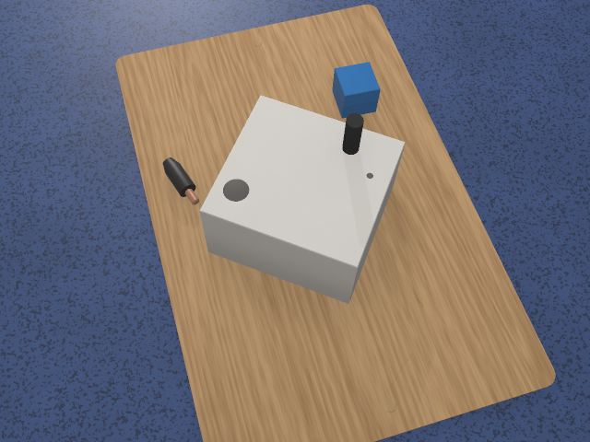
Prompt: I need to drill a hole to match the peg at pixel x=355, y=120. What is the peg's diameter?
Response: 1.0cm

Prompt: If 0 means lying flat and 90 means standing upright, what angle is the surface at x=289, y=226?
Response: 0 deg

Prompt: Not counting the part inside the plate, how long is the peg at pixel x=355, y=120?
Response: 2.7cm

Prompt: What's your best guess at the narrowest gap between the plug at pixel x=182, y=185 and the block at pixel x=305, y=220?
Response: 1.9cm

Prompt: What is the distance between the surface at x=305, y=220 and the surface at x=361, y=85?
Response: 13.2cm

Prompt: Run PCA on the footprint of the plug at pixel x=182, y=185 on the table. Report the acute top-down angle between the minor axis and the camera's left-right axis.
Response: 36 deg

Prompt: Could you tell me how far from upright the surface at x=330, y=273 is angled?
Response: 0 deg

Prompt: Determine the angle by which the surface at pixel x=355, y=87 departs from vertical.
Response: 90 deg

